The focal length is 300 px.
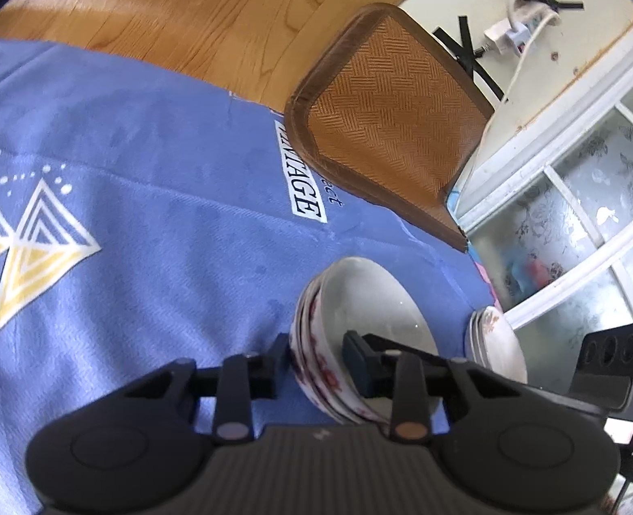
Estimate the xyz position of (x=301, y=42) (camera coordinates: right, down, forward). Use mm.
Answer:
(-24, -314, 361)

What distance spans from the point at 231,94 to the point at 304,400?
1.155 feet

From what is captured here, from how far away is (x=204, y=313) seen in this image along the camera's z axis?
0.151 metres

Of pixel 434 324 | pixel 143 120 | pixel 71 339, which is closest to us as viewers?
pixel 71 339

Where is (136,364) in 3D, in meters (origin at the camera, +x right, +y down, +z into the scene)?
(-0.083, 0.048, 0.114)

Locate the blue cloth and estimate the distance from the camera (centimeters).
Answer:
(152, 243), 15.5 centimeters

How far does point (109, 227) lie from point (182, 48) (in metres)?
0.321

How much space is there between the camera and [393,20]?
1.071 ft

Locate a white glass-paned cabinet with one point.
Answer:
[558, 218]

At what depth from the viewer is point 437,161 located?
531 millimetres

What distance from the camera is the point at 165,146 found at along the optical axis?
8.13 inches

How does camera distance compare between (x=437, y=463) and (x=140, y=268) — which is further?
(x=140, y=268)

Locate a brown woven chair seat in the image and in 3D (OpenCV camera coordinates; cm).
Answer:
(387,121), at (11.6, -22.4, 45.2)

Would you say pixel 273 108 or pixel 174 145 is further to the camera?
pixel 273 108

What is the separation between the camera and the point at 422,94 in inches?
16.47

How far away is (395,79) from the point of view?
39.5 cm

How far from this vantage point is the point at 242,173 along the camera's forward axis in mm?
243

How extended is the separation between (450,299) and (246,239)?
0.247 m

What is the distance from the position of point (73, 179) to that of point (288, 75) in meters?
0.353

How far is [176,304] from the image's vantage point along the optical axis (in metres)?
0.144
